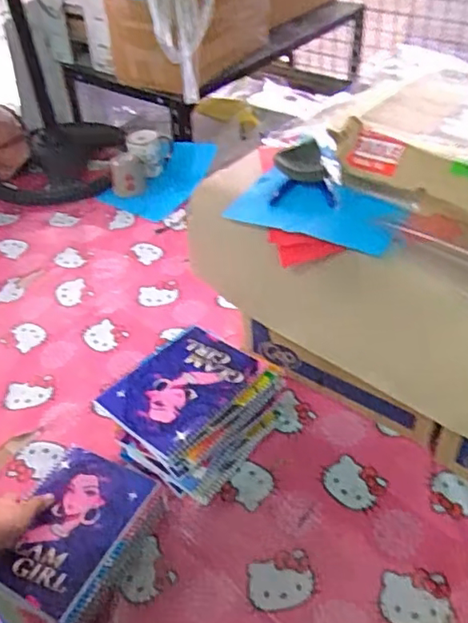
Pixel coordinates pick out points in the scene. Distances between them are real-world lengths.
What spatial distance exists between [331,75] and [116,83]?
0.94 meters

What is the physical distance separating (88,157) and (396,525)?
1.20m

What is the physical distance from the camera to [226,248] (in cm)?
80.0

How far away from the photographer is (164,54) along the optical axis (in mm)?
1381

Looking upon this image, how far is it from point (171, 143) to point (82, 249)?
395 mm

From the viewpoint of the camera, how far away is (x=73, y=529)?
0.70 metres

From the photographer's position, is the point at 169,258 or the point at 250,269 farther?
the point at 169,258

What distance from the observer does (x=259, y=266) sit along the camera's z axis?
2.478 ft

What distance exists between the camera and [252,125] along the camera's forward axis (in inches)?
68.88

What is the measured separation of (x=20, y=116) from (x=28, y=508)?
130.3 centimetres

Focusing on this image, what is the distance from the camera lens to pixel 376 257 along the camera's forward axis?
2.228 feet

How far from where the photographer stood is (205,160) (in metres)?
1.47

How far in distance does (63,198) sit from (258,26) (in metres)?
0.72

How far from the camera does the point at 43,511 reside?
0.71m

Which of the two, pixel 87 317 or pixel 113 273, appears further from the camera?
pixel 113 273

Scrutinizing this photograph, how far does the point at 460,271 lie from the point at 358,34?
64.11 inches

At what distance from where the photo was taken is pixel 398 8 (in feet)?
6.22

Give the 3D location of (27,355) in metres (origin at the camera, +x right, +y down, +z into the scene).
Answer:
(-0.367, 0.079, 1.014)

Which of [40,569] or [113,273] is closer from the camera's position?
[40,569]

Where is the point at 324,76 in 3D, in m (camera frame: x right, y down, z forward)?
(0.329, -0.857, 2.177)

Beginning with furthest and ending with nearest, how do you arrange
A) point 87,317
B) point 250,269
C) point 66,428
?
1. point 87,317
2. point 66,428
3. point 250,269

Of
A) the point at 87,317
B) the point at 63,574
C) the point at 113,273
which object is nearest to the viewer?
the point at 63,574

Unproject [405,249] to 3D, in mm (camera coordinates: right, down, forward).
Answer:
(193, -69, 663)
